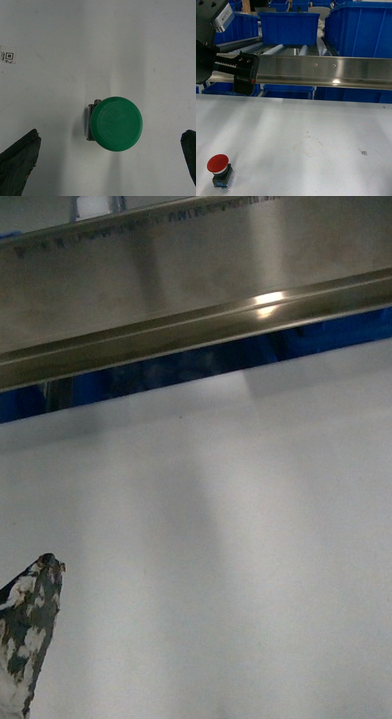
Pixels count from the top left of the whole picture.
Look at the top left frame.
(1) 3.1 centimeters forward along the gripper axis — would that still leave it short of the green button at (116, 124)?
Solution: no
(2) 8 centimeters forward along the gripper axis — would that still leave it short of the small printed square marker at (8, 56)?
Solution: yes
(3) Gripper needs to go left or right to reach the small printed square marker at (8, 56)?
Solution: left
